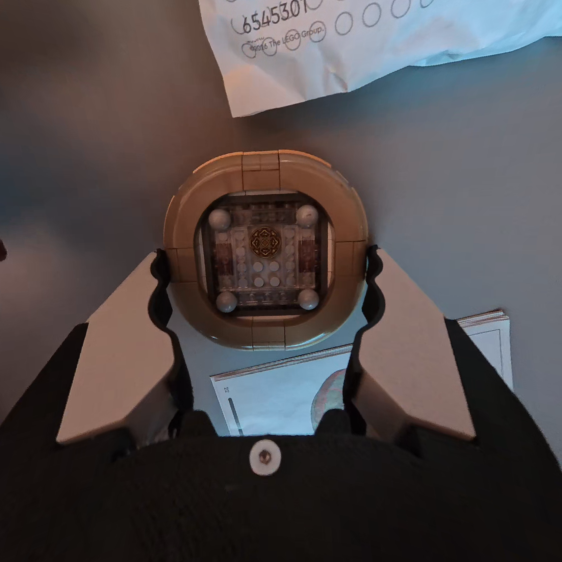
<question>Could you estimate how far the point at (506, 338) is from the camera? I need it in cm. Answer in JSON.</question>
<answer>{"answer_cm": 16.7}</answer>
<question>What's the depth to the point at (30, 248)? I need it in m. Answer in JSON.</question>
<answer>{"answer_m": 0.146}</answer>
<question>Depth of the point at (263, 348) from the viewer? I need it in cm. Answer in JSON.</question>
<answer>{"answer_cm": 13.6}</answer>
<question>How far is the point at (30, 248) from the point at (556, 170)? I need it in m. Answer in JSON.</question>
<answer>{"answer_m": 0.284}</answer>
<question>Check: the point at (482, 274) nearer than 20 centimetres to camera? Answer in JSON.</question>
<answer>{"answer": true}</answer>
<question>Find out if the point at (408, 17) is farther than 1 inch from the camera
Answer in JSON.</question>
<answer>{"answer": true}</answer>
